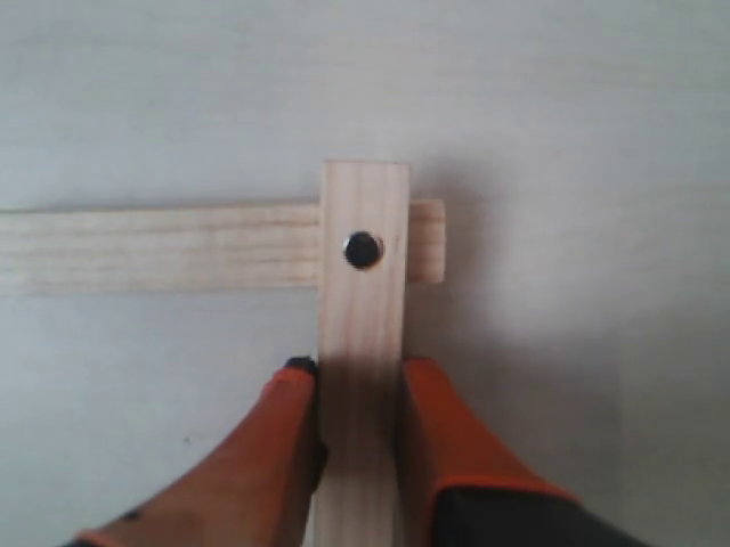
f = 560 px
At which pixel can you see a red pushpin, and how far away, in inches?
I don't see the red pushpin anywhere in the frame.

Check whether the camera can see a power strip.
no

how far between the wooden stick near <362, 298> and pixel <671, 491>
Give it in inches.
3.7 inches

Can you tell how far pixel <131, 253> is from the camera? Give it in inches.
4.6 inches

